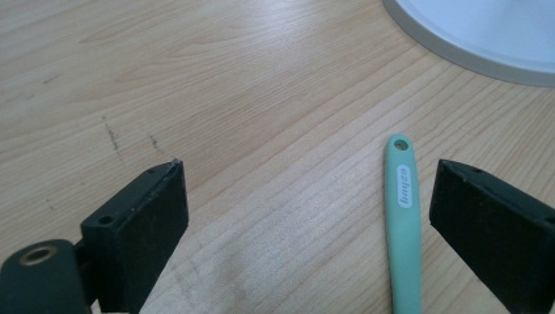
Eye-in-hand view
What depth would a depth sensor at the camera report for the mint-green silicone spatula at (405, 221)?
Options: 144 millimetres | 295 millimetres
144 millimetres
What depth would a depth sensor at the camera report for the spot at (466, 26)?
Options: 207 millimetres | 118 millimetres
207 millimetres
What depth would a depth sensor at the camera report for the spot at (513, 43)?
Options: 431 millimetres | 198 millimetres
198 millimetres
What depth would a depth sensor at the camera report for the spot at (35, 253)?
Options: 59 millimetres | 117 millimetres
59 millimetres
What depth would a depth sensor at the camera report for the spot at (301, 118)?
Options: 816 millimetres | 386 millimetres | 182 millimetres
182 millimetres
What depth would a depth sensor at the camera report for the spot at (385, 153)?
Options: 111 millimetres | 167 millimetres | 50 millimetres | 74 millimetres
167 millimetres
